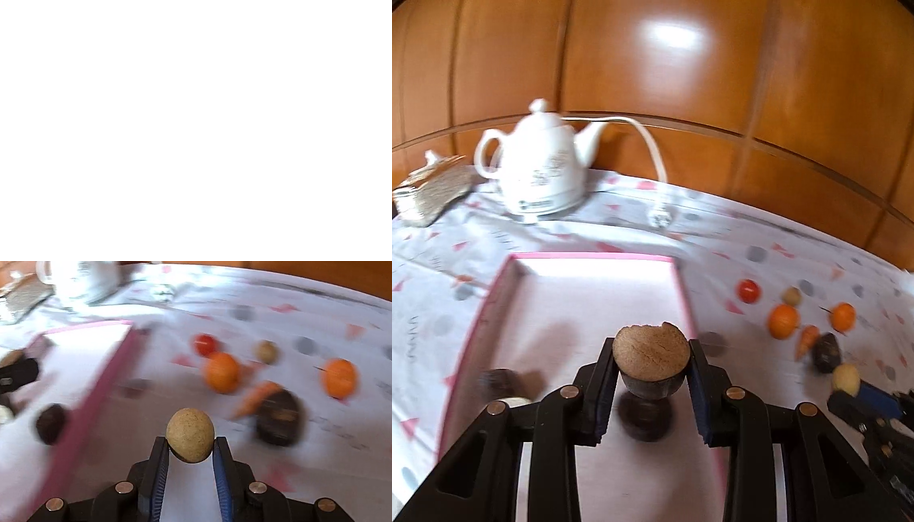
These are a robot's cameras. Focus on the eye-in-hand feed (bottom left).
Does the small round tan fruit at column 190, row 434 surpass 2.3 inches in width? No
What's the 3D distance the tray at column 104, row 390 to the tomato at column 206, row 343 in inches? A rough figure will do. ~5 inches
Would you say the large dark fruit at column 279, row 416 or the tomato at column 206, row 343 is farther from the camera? The tomato
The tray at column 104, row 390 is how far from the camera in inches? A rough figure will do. ~9 inches
